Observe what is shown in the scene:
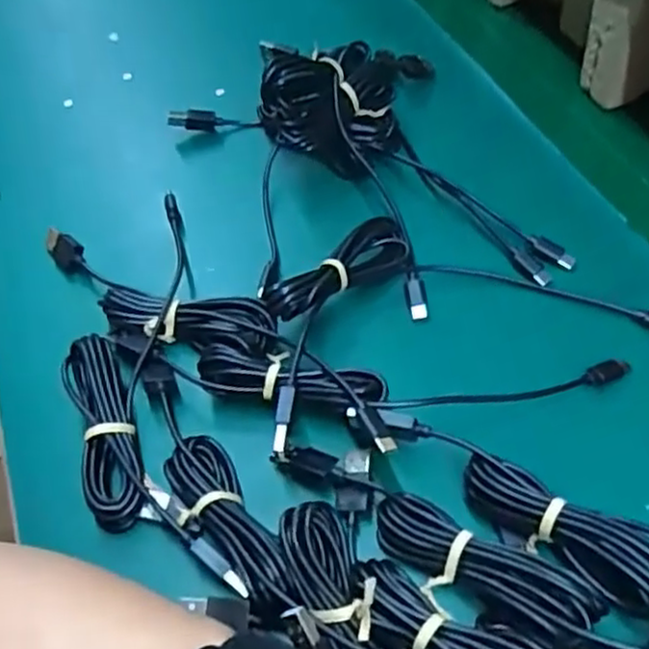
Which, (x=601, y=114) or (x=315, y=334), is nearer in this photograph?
(x=315, y=334)

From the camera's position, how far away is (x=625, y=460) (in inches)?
13.35

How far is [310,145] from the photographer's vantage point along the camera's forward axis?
41.6 centimetres

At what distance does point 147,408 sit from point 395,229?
159 mm

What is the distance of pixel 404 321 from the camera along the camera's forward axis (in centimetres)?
37.0

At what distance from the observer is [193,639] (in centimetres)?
23.3

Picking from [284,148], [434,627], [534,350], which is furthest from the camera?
[284,148]

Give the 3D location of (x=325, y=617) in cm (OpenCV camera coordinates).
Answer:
(0.1, 10.4, 25.7)

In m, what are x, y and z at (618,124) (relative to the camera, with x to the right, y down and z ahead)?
(0.194, -0.132, 0.471)

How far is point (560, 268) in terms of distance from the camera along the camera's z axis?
1.257ft

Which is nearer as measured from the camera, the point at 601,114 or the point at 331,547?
the point at 331,547

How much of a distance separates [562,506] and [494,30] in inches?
16.41

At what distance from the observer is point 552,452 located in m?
0.34

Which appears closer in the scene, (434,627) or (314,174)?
(434,627)

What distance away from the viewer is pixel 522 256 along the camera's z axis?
0.38 meters

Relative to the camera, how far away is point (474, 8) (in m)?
0.58

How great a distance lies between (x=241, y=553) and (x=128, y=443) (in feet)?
0.25

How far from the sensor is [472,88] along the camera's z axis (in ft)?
1.53

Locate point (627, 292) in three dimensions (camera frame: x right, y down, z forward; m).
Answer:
(0.153, -0.016, 0.364)

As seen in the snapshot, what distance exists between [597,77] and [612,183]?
2.76 inches

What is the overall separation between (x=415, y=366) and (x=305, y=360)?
58 mm

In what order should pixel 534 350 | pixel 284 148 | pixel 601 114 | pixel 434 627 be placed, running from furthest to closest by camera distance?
pixel 601 114 → pixel 284 148 → pixel 534 350 → pixel 434 627

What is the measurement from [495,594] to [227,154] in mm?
315
